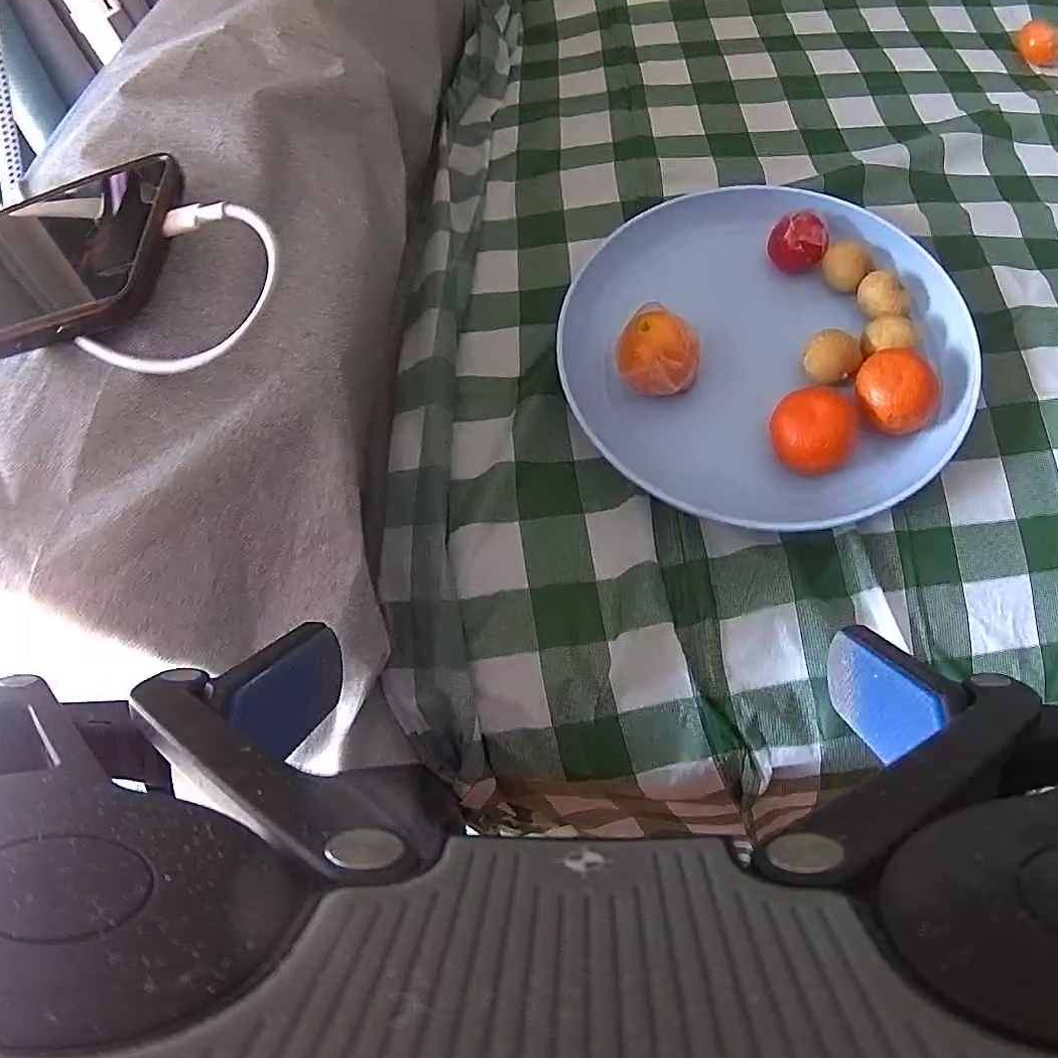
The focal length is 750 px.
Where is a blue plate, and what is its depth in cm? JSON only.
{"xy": [698, 447], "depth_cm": 32.9}
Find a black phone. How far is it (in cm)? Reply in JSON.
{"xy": [71, 261], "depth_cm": 21.6}
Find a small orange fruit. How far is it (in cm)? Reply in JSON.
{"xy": [815, 420], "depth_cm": 30.4}
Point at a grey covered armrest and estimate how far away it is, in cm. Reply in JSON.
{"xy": [194, 516], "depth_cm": 21.1}
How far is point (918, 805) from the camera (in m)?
0.065
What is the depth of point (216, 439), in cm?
21.9
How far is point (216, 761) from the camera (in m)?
0.072
